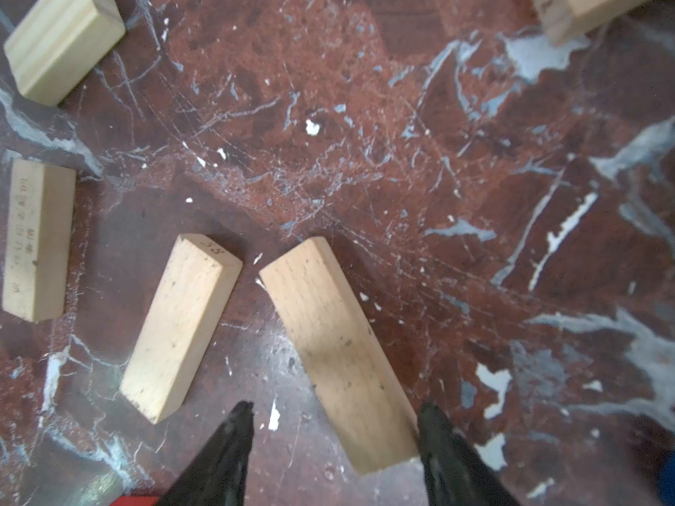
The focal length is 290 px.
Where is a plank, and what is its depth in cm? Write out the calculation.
Position in the image: (42, 194)
Opposite edges: (30, 320), (44, 164)
Apparent span = sqrt((44 - 30)^2 + (320 - 164)^2) = 157 px
Real span ≈ 7.5 cm
Distance from the camera = focal length * real span / apparent span = 290 * 7.5 / 157 = 13.9 cm
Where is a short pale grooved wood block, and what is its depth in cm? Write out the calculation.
Position in the image: (358, 390)
Opposite edges: (308, 374), (377, 339)
Apparent span = sqrt((377 - 308)^2 + (374 - 339)^2) = 77 px
Real span ≈ 2.7 cm
Distance from the camera = focal length * real span / apparent span = 290 * 2.7 / 77 = 10.2 cm
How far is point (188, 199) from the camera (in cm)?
13.4
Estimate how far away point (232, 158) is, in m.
0.126
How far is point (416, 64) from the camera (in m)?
0.103
